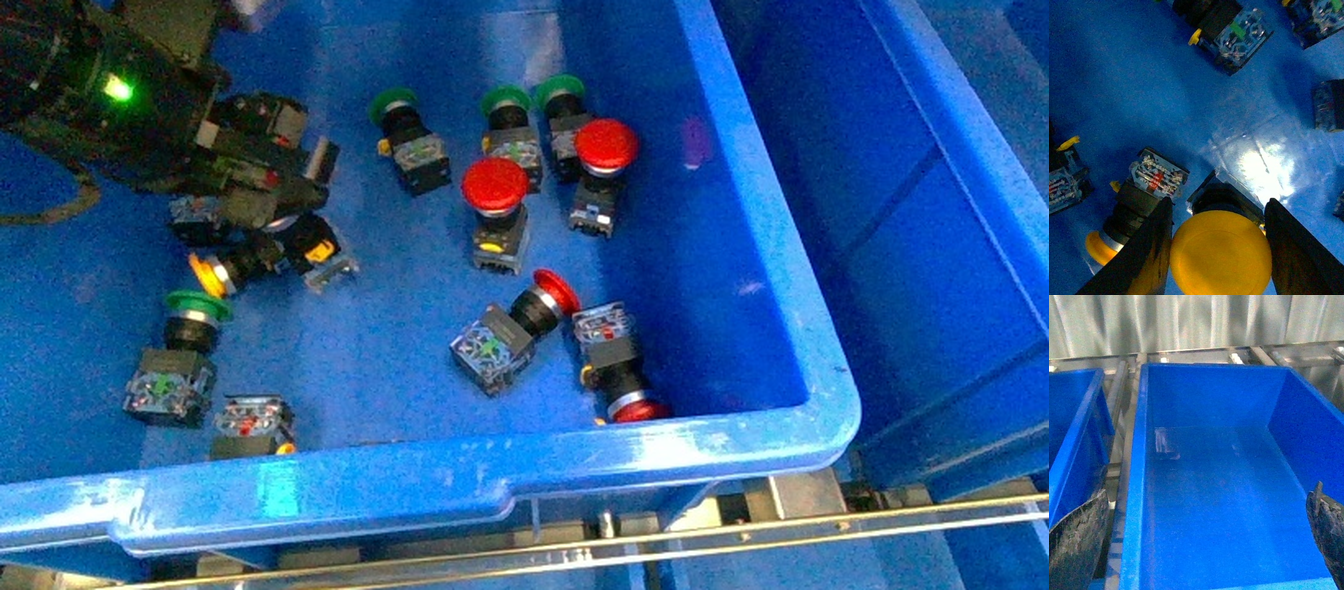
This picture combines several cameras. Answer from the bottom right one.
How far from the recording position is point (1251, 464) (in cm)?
57.2

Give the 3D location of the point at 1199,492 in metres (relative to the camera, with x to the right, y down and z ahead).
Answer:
(0.005, 0.103, 0.500)

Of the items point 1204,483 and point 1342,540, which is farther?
point 1204,483

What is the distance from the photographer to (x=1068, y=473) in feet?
1.019

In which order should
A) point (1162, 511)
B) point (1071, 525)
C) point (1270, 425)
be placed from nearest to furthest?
point (1071, 525) → point (1162, 511) → point (1270, 425)

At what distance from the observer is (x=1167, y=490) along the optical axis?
50.2 centimetres

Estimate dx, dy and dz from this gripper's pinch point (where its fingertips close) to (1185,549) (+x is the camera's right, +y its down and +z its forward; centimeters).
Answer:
(-2.2, 15.3, 30.0)

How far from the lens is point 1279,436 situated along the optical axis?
62.4 cm

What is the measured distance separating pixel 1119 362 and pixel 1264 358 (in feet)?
1.867

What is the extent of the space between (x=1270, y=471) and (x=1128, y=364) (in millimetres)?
695

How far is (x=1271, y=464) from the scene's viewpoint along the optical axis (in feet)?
1.891

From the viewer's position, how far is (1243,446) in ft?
2.041

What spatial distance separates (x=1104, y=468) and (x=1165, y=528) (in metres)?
0.213

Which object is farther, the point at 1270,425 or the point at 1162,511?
the point at 1270,425

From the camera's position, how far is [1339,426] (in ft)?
1.394

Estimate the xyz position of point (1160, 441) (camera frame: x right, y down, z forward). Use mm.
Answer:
(-92, -2, 624)

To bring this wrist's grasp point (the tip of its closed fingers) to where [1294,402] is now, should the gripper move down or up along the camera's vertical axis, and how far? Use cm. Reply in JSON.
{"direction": "up", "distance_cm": 11.5}

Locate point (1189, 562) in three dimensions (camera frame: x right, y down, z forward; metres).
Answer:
(-0.011, 0.189, 0.383)

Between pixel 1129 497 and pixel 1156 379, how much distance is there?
375 mm

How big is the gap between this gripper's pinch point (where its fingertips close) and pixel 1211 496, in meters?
0.403

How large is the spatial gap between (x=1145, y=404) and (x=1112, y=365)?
624 millimetres

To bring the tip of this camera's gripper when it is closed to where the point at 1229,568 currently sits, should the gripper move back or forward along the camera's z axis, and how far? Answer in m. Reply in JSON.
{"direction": "forward", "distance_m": 0.278}

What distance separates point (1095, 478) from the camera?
47.7cm

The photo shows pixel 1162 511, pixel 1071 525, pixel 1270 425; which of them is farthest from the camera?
pixel 1270 425

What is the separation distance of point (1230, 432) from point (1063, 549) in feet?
2.000

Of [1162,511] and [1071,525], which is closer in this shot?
[1071,525]

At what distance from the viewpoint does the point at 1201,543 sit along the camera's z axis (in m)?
0.411
